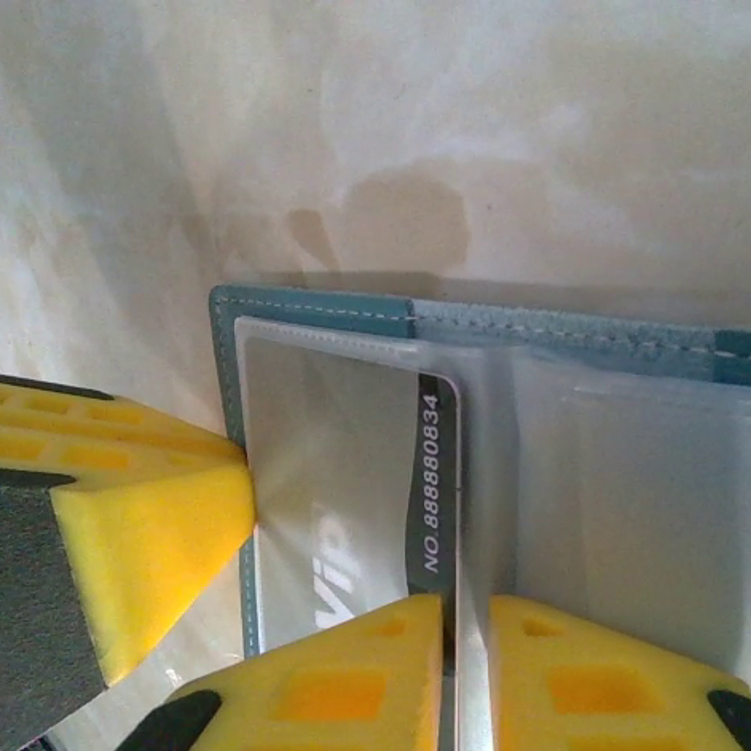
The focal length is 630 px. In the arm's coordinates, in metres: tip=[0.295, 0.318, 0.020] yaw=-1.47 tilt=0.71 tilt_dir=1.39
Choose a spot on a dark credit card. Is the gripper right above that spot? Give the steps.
Dark credit card: at (432, 479)
Going straight down, the gripper lands at: (473, 621)
Offset right in the picture ≈ -0.008 m
Offset up in the picture ≈ 0.021 m
Picture right, in the arm's axes = (cos(yaw), sin(yaw)) = (cos(-1.47), sin(-1.47)) = (0.101, -0.995)
Picture up, in the arm's axes = (-sin(yaw), cos(yaw)) = (0.995, 0.101)
Move = offset right · picture right + offset up · picture up = -0.008 · (0.101, -0.995) + 0.021 · (0.995, 0.101) = (0.020, 0.010) m
Target = tip + move = (0.295, 0.318) + (0.020, 0.010) = (0.315, 0.328) m
Length of the move = √(0.020² + 0.010²) = 0.022 m
Lined up (within 0.02 m)? 0.022 ≥ 0.02, so no
